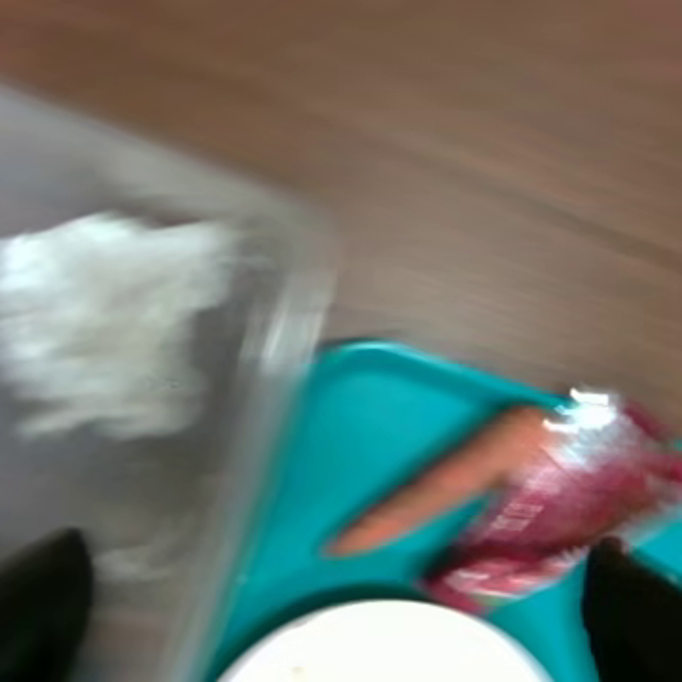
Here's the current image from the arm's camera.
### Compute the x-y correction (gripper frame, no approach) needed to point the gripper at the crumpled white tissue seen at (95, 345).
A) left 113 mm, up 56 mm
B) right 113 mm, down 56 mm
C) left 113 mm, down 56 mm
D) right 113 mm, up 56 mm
C)

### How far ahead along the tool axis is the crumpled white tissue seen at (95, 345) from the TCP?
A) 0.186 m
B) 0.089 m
A)

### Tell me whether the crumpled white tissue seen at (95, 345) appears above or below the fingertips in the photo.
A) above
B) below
A)

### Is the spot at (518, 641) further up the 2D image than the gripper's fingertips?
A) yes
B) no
B)

